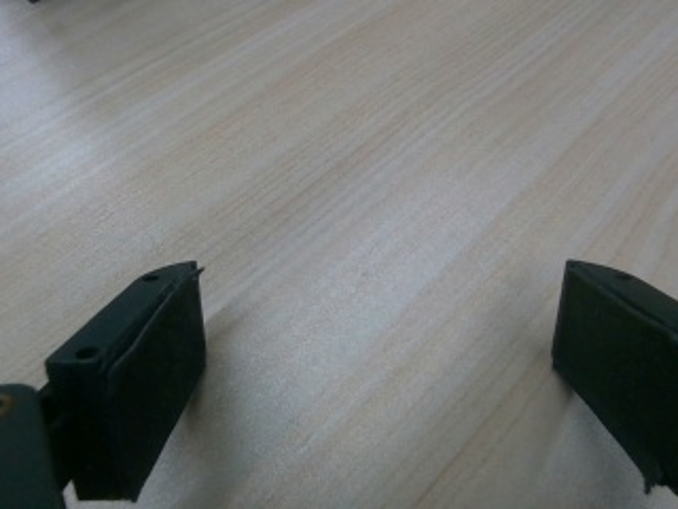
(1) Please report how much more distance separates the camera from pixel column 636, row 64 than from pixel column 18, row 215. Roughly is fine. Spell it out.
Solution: Three centimetres
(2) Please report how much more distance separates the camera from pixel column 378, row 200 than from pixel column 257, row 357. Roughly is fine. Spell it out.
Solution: Two centimetres
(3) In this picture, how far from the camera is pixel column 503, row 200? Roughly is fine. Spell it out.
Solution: Twelve centimetres
